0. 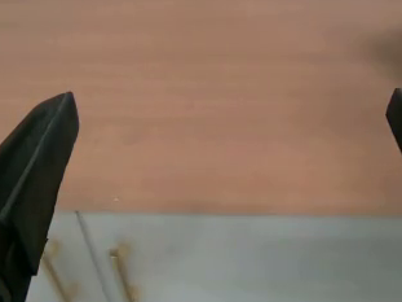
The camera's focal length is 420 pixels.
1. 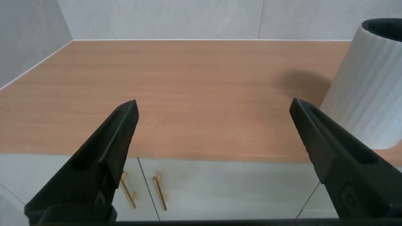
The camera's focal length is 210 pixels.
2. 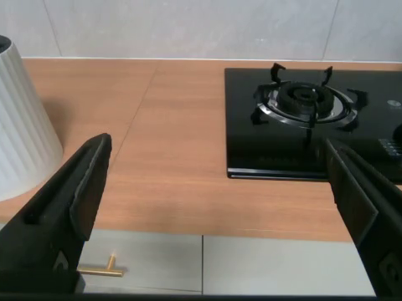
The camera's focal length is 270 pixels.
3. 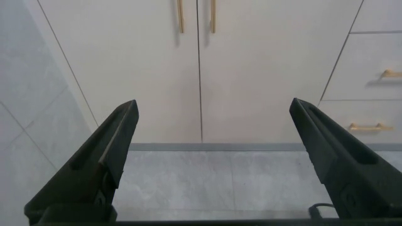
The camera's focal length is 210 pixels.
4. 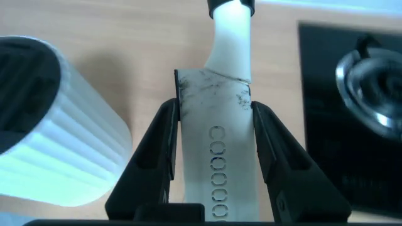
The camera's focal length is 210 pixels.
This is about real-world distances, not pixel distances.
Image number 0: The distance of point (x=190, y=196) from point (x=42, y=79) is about 277 mm.
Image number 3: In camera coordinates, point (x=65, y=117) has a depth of 632 mm.
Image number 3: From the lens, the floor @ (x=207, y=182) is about 848 mm away.
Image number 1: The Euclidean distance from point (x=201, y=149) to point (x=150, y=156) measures 94 mm.
